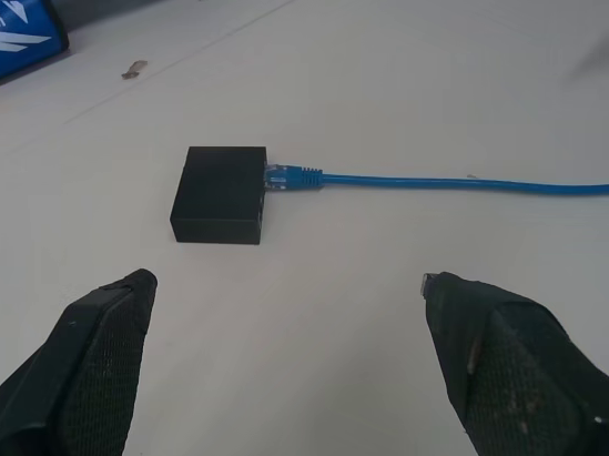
Looking at the picture, what's the actual width of the small black box located at x=217, y=204, in centimetres?
4.5 cm
What depth does the camera see the small black box located at x=217, y=204 at, in centimetres?
22.0 cm
